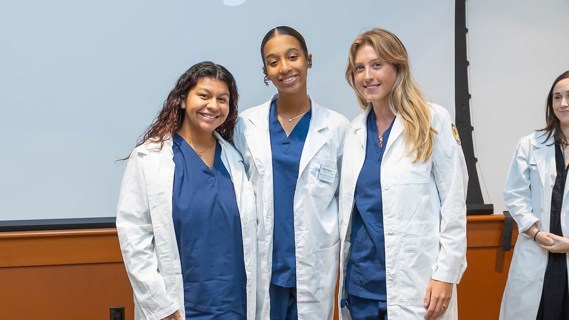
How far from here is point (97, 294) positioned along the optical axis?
86.4 inches

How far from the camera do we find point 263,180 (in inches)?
63.0

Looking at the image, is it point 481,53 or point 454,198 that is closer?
point 454,198

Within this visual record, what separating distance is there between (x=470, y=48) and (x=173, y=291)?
223 cm

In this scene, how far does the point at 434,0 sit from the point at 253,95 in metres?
1.24

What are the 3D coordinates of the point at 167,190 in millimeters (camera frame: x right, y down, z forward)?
(-379, 98, 1405)

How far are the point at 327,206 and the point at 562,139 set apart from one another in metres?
1.30

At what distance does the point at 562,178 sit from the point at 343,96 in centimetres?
115

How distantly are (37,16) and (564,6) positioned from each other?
305 centimetres

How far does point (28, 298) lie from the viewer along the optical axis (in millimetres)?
2123

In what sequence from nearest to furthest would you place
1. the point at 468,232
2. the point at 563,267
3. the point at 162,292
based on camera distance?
the point at 162,292 → the point at 563,267 → the point at 468,232

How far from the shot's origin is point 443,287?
1.38 meters

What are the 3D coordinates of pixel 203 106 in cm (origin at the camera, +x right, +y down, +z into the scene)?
(-28, -18, 149)

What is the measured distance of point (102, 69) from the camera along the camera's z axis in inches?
87.8

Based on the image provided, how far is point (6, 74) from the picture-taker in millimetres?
2152

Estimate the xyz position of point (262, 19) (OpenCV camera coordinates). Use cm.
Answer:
(-12, -77, 239)

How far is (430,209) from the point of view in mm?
1413

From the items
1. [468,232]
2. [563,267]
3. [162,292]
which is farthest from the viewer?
[468,232]

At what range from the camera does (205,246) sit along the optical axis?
1423mm

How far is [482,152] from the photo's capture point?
8.69 ft

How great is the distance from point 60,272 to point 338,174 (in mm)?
1472

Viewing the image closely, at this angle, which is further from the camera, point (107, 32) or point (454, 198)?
point (107, 32)

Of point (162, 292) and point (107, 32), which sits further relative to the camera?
point (107, 32)
